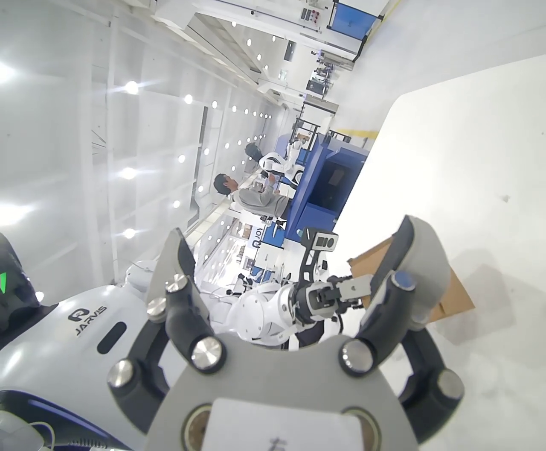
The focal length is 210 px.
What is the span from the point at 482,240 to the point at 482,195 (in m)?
0.062

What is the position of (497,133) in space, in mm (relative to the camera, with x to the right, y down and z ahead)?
(290, -107, 264)

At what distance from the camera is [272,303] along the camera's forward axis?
1.163 ft

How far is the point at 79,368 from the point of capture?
298mm

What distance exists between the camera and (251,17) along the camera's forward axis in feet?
13.142

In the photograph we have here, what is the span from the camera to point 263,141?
634.3 cm

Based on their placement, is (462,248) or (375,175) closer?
(462,248)

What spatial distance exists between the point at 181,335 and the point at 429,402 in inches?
3.19

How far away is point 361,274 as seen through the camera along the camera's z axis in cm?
27.0

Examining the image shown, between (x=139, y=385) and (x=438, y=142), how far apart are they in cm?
49.9

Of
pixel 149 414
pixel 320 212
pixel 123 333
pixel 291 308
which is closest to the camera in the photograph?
pixel 149 414

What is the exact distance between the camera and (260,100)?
20.351 ft

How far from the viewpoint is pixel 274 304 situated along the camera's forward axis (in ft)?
1.144

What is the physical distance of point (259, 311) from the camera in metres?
0.369

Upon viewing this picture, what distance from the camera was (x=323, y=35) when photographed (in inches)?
171.56

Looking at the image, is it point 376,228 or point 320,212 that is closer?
point 376,228

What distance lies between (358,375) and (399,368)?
344mm

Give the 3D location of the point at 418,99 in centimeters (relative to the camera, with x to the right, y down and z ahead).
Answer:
(33.4, -28.0, 49.6)

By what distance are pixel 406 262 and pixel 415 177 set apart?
41.1 centimetres

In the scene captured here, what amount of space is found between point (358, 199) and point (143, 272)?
690 mm

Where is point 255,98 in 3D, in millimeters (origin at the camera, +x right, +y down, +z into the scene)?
(-797, -3511, 6146)

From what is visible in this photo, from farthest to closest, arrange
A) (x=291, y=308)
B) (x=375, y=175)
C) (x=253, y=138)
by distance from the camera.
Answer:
(x=253, y=138) > (x=375, y=175) > (x=291, y=308)

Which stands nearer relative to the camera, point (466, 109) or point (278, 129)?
point (466, 109)
